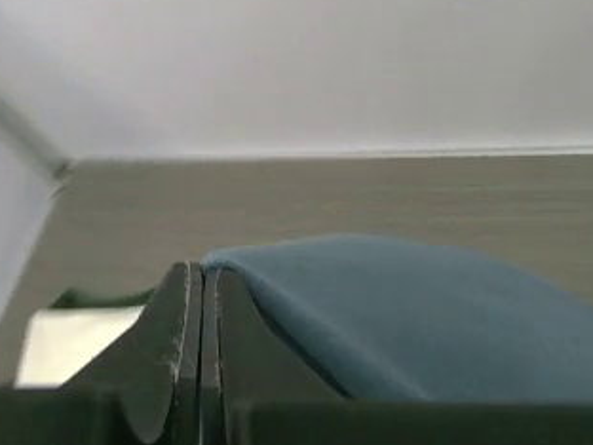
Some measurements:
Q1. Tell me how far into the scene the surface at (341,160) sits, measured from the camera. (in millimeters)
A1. 854 millimeters

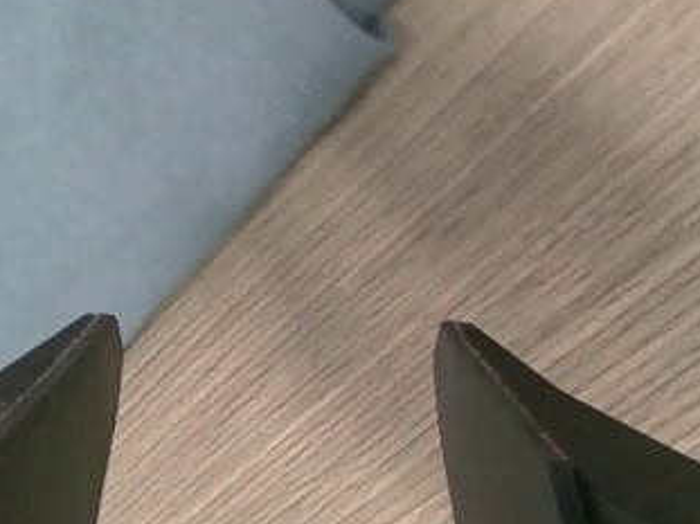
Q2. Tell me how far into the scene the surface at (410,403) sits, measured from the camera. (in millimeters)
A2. 193 millimeters

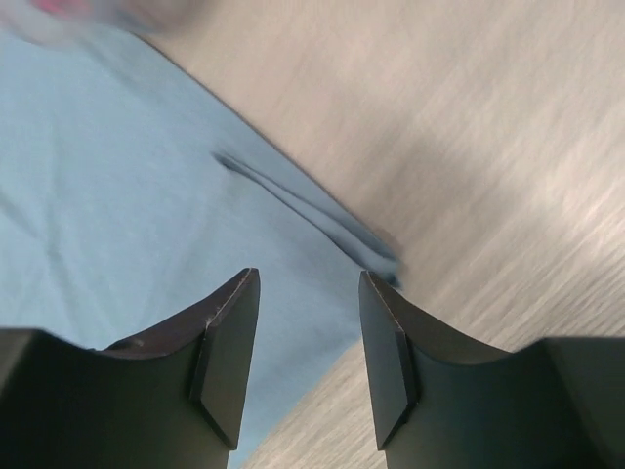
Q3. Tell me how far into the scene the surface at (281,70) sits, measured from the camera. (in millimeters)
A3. 219 millimeters

